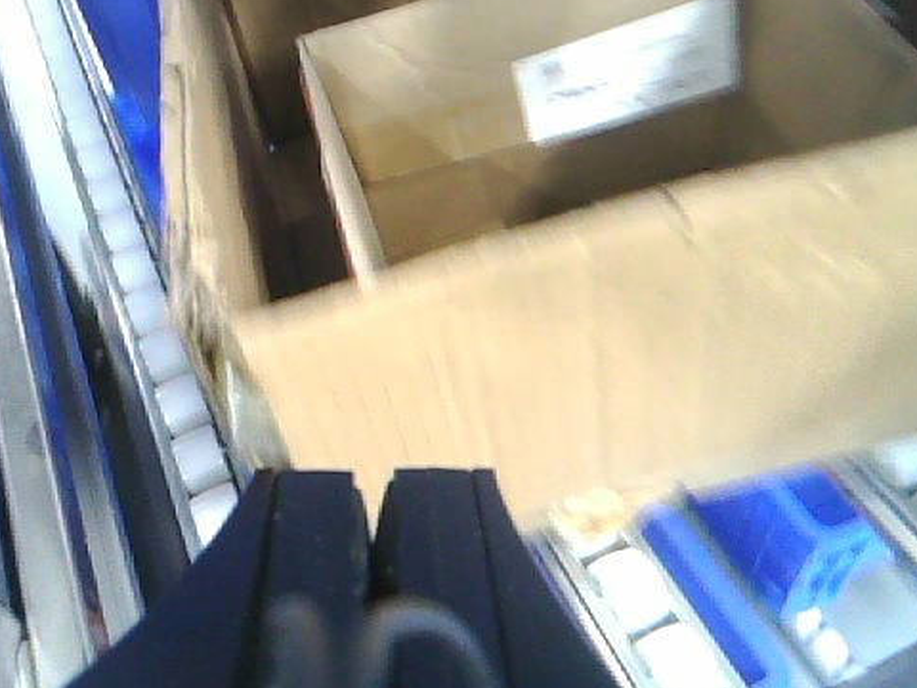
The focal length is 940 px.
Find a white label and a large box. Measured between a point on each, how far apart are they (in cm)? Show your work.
White label: pixel (627, 71), depth ≈ 42.9 cm
Large box: pixel (684, 327), depth ≈ 27.2 cm
Difference in the image plane ≈ 11.0 cm
Depth difference = 42.9 − 27.2 = 15.7 cm
Straight-line distance = √(difference in the image plane² + depth difference²) = √(11.0² + 15.7²) = 19.2 cm
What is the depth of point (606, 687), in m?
0.08
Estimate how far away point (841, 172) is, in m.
0.24
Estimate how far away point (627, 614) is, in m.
0.38
